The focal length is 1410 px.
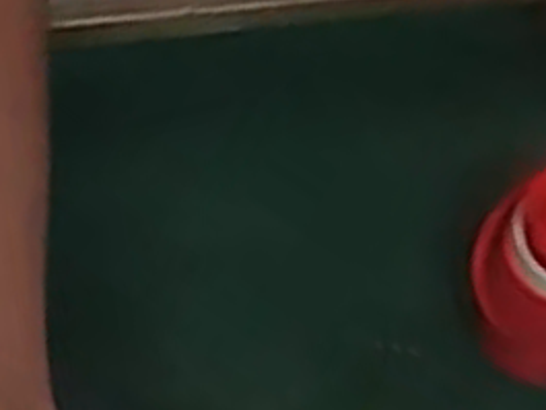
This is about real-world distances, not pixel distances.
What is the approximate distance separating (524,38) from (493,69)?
0.141 feet

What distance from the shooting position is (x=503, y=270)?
1137 mm

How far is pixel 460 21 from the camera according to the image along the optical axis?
134.3 cm

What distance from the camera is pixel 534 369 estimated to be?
3.830 ft

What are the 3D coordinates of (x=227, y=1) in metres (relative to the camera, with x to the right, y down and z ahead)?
(-0.033, -0.149, 1.032)

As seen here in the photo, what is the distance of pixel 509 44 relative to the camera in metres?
1.32

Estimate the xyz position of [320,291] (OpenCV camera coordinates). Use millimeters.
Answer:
(45, 84, 1379)

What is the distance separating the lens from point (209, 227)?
141.3 centimetres

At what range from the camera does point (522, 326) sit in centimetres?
114.8

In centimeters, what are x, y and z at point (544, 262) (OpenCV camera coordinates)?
(21.0, 4.5, 111.8)

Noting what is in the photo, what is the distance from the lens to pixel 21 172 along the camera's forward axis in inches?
11.96

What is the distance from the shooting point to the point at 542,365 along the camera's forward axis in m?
1.16

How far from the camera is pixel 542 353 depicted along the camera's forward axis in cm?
115.1

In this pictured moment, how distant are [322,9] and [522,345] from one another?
1.049 ft
